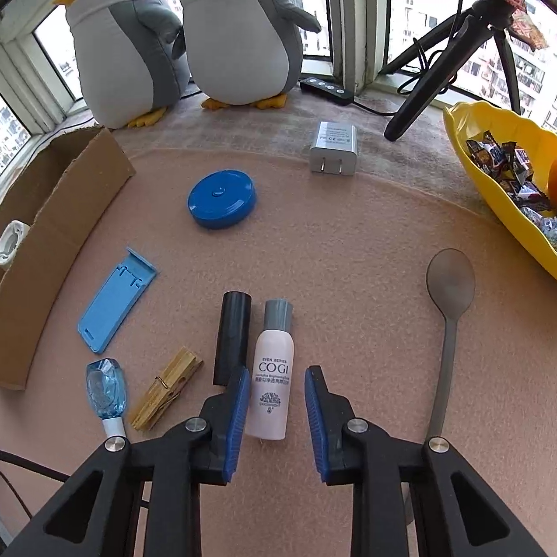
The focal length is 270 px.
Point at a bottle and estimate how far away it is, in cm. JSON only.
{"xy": [268, 408], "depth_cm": 11.9}
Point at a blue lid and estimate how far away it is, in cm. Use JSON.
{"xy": [222, 198], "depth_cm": 17.5}
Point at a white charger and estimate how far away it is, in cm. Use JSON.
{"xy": [334, 147], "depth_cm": 16.8}
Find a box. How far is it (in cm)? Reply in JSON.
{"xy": [67, 188], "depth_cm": 15.7}
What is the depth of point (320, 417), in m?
0.08
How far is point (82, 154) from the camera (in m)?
0.16
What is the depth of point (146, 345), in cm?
15.9
